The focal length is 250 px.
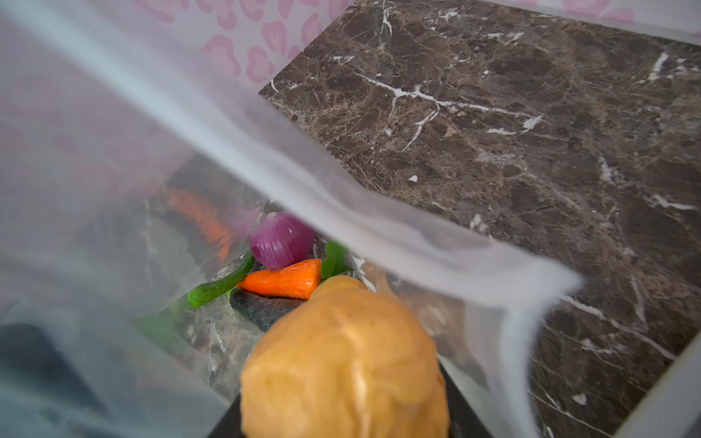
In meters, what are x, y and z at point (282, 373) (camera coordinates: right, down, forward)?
(-0.017, 0.037, 0.063)

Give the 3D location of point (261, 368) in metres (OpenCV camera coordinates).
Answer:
(-0.023, 0.037, 0.066)

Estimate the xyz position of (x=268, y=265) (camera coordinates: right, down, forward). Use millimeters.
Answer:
(-88, 47, 271)

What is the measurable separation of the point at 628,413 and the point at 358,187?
0.962 feet

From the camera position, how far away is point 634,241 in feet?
0.722

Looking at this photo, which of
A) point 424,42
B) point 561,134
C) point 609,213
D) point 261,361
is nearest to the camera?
point 261,361

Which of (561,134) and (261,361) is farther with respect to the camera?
(561,134)

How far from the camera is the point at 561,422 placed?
0.191 metres

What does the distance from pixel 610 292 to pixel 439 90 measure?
281 millimetres

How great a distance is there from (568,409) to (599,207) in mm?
166

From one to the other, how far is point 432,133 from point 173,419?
0.438 m

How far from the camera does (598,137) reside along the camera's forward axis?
0.263m

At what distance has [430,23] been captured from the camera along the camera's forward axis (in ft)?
1.362

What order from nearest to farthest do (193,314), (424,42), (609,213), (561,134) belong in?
(609,213) → (561,134) → (193,314) → (424,42)

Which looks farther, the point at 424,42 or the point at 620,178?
the point at 424,42

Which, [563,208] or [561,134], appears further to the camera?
[561,134]

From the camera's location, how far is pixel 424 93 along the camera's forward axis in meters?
0.359

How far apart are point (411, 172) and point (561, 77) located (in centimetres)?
20.2

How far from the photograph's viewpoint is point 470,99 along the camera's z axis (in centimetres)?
33.1

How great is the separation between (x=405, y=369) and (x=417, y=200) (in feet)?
0.812

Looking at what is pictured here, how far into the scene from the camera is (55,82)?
14.77 inches

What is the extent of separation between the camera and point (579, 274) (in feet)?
0.731

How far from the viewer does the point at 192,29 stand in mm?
437
